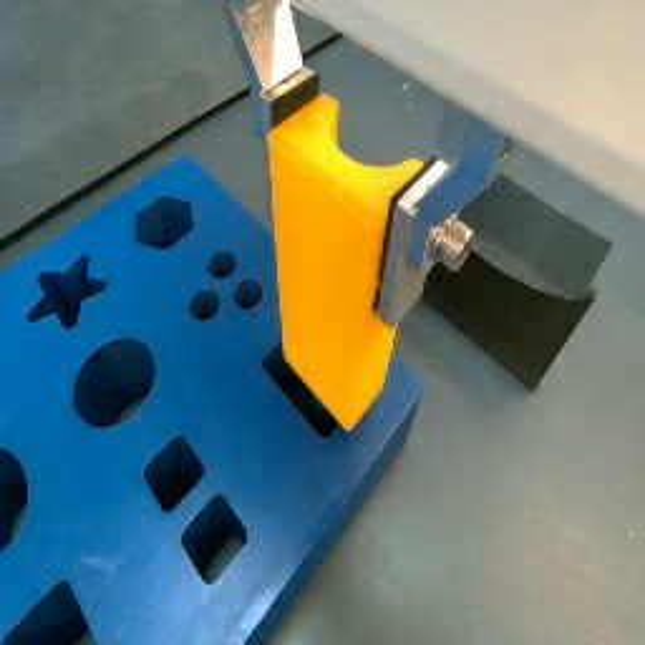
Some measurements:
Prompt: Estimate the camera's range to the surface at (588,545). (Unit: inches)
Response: Estimated at 8.8 inches.

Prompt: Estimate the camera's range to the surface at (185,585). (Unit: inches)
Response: Estimated at 6.5 inches.

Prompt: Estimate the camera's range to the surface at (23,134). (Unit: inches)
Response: Estimated at 13.0 inches.

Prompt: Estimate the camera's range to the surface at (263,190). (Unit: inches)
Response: Estimated at 14.4 inches.

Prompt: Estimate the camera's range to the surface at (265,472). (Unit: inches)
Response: Estimated at 7.5 inches.

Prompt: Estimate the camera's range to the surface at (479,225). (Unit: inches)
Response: Estimated at 13.2 inches.

